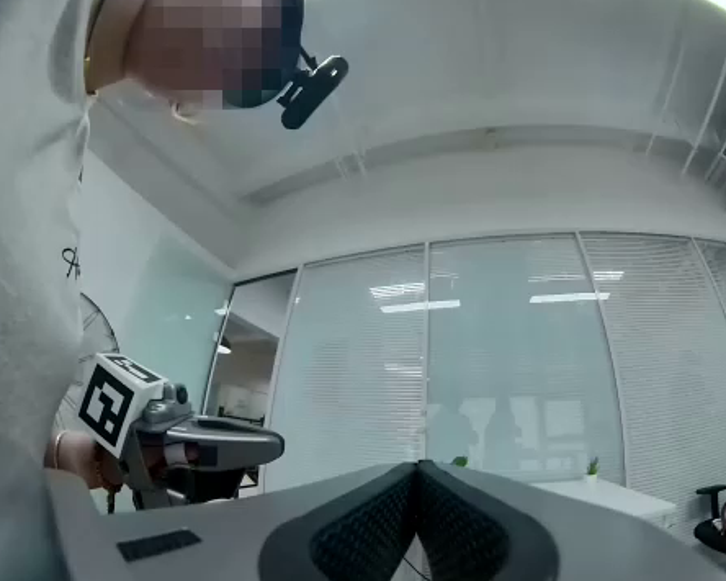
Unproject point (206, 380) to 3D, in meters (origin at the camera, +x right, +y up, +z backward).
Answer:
(-1.424, -0.729, -2.025)

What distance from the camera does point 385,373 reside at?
1369mm

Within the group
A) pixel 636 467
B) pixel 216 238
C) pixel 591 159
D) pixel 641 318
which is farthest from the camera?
pixel 216 238

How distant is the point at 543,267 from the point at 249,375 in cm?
233.9

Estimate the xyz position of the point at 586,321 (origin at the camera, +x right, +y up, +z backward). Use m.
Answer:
(1.223, -0.122, -1.022)

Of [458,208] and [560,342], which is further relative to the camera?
[458,208]

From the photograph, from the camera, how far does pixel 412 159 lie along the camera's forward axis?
2.376 m

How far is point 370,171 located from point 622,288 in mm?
2414

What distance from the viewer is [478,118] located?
1.755 meters

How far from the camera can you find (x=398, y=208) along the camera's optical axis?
6.724 feet

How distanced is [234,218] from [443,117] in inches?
90.02

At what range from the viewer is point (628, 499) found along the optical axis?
1.026 feet

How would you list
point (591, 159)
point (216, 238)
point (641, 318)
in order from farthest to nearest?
point (216, 238) > point (591, 159) > point (641, 318)

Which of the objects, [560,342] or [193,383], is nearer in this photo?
[560,342]

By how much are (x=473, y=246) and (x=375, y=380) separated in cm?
109.5

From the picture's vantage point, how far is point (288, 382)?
1624 mm

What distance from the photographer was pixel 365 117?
199.7 cm

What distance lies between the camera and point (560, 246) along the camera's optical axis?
1.323m

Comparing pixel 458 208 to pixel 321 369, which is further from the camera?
pixel 458 208

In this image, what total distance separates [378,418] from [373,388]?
17.3cm

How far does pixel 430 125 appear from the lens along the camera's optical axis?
192.0 cm

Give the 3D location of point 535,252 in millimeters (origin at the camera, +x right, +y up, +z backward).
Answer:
(1090, 289, -1372)

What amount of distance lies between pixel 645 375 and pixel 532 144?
2238 millimetres
